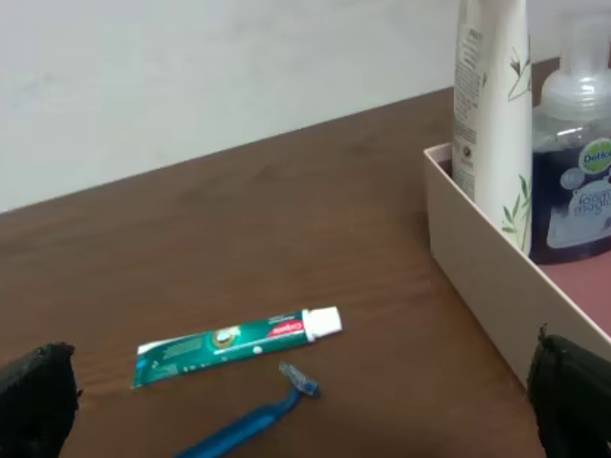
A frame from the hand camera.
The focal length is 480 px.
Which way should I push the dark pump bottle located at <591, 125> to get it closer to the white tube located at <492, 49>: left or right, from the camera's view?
left
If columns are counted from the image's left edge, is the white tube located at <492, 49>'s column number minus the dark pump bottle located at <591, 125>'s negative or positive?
negative
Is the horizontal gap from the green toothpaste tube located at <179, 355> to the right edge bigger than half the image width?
yes
